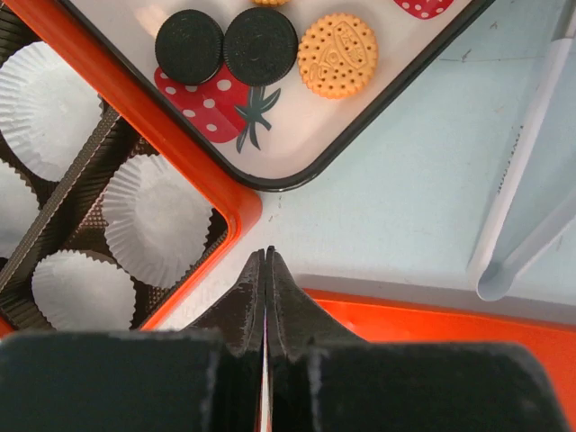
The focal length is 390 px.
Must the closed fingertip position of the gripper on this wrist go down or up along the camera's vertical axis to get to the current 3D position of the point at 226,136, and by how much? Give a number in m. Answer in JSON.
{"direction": "up", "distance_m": 0.071}

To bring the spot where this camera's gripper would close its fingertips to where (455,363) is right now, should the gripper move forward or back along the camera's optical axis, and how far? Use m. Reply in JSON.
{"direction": "back", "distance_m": 0.116}

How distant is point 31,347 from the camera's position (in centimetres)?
3.2

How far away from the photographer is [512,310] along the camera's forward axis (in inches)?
10.05

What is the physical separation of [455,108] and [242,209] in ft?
0.47

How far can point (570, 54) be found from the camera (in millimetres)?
220

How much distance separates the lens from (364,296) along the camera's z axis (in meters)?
0.27

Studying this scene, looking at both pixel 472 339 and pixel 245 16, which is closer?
pixel 245 16

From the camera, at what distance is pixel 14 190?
303mm

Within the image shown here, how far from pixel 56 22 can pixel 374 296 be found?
0.27 metres

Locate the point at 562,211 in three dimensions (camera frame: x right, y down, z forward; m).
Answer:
(0.163, -0.003, 0.237)

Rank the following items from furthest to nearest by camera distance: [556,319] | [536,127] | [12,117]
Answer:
[12,117], [556,319], [536,127]

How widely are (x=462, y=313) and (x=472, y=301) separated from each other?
1.1 centimetres

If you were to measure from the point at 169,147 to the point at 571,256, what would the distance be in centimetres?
25.1

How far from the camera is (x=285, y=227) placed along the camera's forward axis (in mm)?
273

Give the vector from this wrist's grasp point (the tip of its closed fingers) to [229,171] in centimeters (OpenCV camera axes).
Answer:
(-3.0, -4.7, 10.8)

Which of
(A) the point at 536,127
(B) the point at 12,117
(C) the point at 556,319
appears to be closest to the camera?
(A) the point at 536,127

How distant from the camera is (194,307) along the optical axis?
302mm

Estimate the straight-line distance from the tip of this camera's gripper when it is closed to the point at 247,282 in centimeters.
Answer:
3.9

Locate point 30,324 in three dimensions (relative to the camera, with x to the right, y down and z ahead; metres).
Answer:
(-0.204, 0.086, 0.294)

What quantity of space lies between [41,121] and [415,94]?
0.28 meters

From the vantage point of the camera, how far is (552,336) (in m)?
0.25

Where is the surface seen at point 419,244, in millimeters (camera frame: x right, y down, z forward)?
(86, 19, 258)

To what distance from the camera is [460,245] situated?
0.25 m

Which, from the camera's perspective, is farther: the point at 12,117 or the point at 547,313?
the point at 12,117

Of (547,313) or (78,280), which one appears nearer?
(547,313)

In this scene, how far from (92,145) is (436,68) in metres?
0.23
